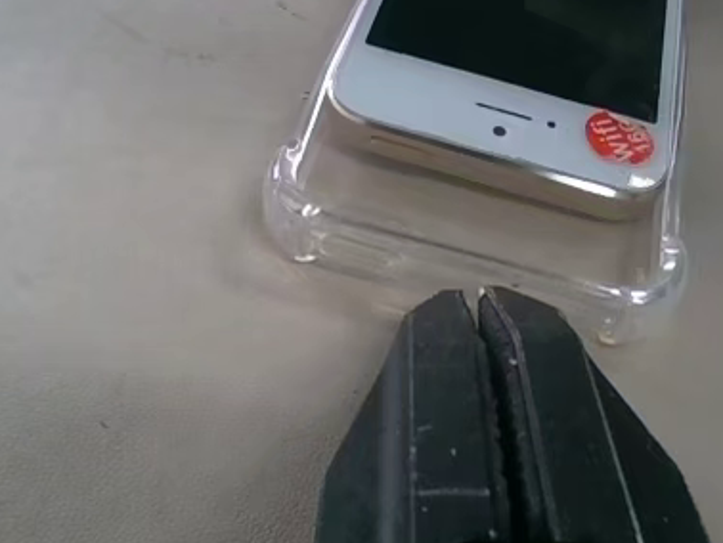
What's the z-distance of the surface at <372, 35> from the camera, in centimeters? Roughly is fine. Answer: I'd say 13 centimeters.
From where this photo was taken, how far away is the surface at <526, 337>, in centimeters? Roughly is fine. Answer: Roughly 8 centimeters.
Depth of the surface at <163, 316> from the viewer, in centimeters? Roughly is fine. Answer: Approximately 10 centimeters.
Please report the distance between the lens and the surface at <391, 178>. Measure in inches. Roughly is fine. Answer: Depth: 5 inches.
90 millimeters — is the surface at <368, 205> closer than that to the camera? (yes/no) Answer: no
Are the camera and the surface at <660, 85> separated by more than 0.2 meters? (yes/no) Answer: no
